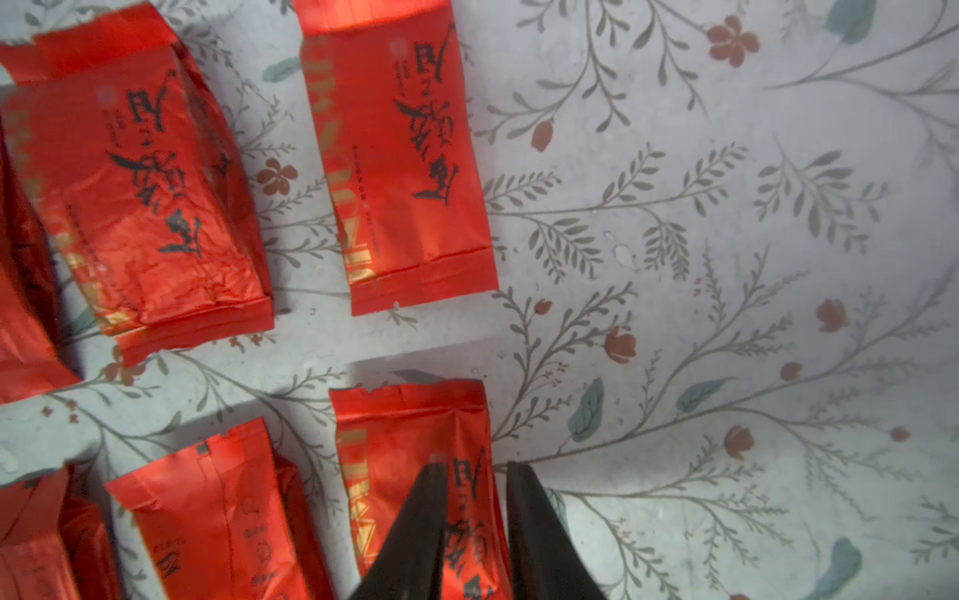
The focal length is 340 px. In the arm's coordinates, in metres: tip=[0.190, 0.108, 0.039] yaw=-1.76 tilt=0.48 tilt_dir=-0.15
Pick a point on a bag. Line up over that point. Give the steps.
Bag: at (381, 61)
Where the gripper would land: (478, 463)
Gap right in the picture ≈ -0.034 m
Gap up in the picture ≈ 0.124 m
Picture right, in the arm's axes = (cos(yaw), sin(yaw)) = (cos(-1.76), sin(-1.76)) = (-0.188, -0.982)
Picture up, in the arm's axes = (-sin(yaw), cos(yaw)) = (0.982, -0.188)
Move = gap right × picture right + gap up × picture up = -0.034 × (-0.188, -0.982) + 0.124 × (0.982, -0.188) = (0.128, 0.010) m
Target = tip + move = (0.190, 0.108) + (0.128, 0.010) = (0.318, 0.118) m
Distance to move = √(0.128² + 0.010²) = 0.128 m
Lined up to begin with (within 0.02 m)? 0.128 ≥ 0.02, so no
